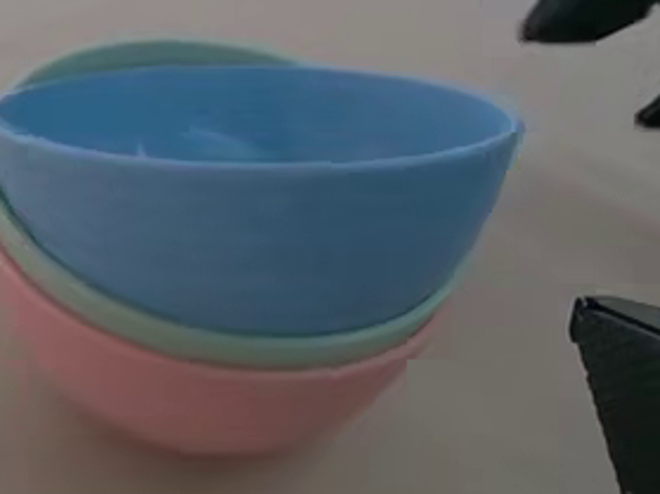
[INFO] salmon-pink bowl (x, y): (180, 386)
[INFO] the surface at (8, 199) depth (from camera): 21 centimeters
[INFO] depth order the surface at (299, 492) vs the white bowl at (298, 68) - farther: white bowl not visible
